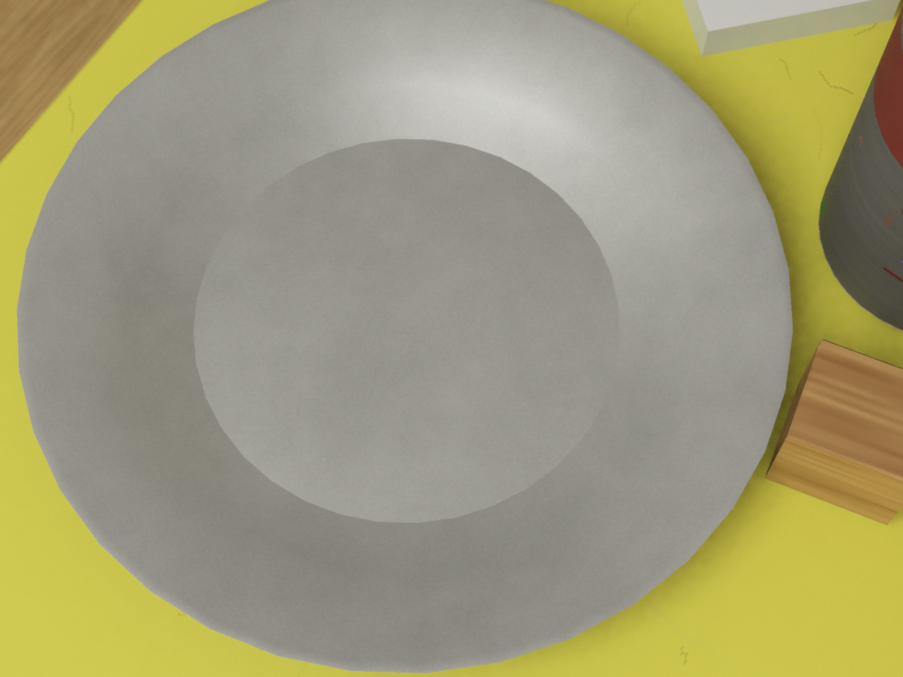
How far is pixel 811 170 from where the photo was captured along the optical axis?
50.8cm

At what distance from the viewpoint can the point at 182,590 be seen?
16.73 inches

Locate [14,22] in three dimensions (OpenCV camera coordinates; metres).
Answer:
(-0.437, -0.316, 1.581)

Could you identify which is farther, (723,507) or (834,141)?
(834,141)

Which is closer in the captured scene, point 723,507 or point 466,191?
point 723,507

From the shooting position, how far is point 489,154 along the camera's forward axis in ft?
1.659

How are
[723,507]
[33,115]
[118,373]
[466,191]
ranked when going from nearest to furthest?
1. [723,507]
2. [118,373]
3. [466,191]
4. [33,115]

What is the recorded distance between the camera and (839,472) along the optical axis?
439 mm

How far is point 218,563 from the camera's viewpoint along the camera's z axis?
0.434m

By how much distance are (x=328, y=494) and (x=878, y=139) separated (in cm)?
18.3

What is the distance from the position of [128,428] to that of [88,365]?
23mm

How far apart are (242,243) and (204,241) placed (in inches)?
0.46

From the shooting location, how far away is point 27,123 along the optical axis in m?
1.530

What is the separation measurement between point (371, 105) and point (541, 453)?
129 mm

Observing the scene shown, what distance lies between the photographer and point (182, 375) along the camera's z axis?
47.1 centimetres

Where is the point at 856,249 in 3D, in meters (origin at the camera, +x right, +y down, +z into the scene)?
(0.119, -0.026, 0.466)

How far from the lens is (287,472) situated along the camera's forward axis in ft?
1.509
